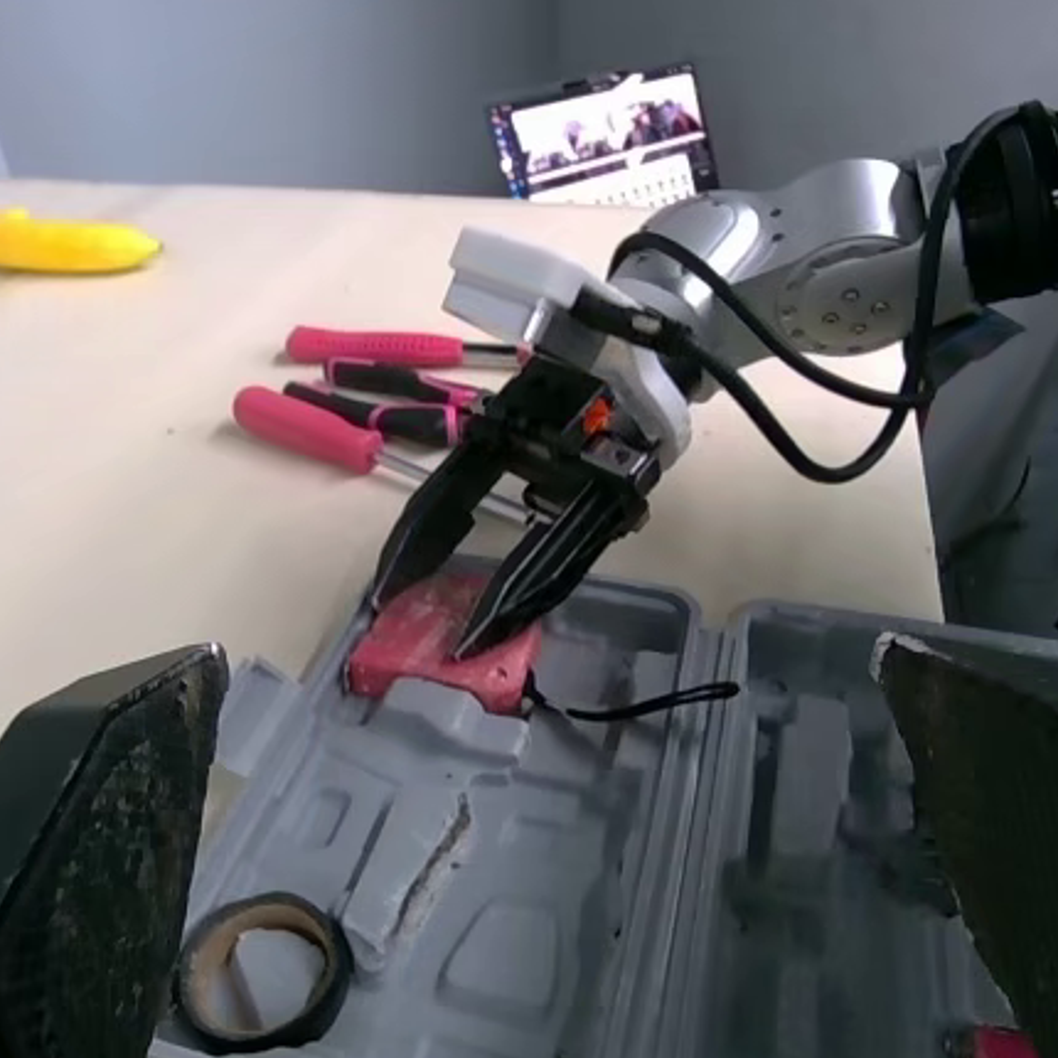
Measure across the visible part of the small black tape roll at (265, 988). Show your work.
True size ≈ 3.9 cm
Endpoints: (254, 897), (272, 1046)
Apparent size = √((272 - 254)² + (1046 - 897)²) = 150 px
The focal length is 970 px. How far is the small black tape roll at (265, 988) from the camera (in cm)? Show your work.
Distance = focal length × true size / apparent size = 970 × 3.9 / 150 = 25.2 cm
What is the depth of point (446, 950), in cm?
24.4
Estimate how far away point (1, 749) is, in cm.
7.1
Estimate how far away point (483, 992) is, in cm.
23.5
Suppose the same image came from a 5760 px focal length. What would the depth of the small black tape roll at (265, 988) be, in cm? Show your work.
Distance = focal length × true size / apparent size = 5760 × 3.9 / 150 = 149.8 cm
